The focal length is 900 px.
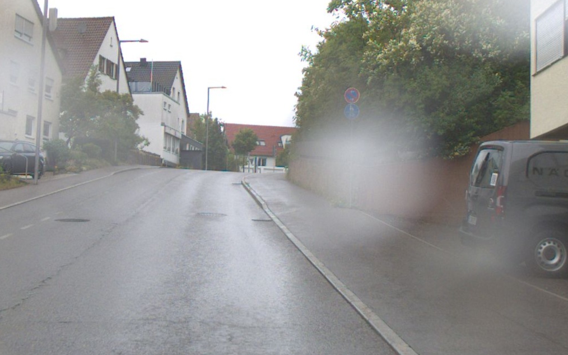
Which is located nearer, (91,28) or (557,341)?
(557,341)

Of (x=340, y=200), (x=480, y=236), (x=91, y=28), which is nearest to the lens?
(x=480, y=236)

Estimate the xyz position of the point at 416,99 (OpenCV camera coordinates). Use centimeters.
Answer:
(361, -202, 2493)

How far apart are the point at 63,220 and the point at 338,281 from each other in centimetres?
935

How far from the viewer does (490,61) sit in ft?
82.7

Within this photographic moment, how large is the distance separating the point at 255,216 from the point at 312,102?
19213 millimetres

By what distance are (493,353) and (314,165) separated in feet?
95.0

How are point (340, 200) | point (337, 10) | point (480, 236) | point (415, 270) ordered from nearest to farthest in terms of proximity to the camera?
point (415, 270) → point (480, 236) → point (340, 200) → point (337, 10)

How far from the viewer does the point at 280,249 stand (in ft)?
48.7

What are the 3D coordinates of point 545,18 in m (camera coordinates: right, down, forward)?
(6.00, -3.47, 21.09)

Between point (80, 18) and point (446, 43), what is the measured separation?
5209 centimetres

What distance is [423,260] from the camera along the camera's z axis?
13.3 m

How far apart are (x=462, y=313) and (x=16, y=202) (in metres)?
17.0

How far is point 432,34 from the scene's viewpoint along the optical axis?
82.0ft

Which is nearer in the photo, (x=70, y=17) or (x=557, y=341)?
(x=557, y=341)

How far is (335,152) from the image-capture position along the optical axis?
31.0 m

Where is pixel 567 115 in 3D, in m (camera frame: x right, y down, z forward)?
(5.99, -1.25, 19.57)

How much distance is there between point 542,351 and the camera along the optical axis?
708cm

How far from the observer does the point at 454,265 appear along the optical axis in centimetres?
1304

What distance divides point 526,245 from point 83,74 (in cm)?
4851

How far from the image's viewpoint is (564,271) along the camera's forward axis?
42.2 feet

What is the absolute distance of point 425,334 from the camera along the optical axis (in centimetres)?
785

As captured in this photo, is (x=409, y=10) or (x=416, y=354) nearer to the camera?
(x=416, y=354)
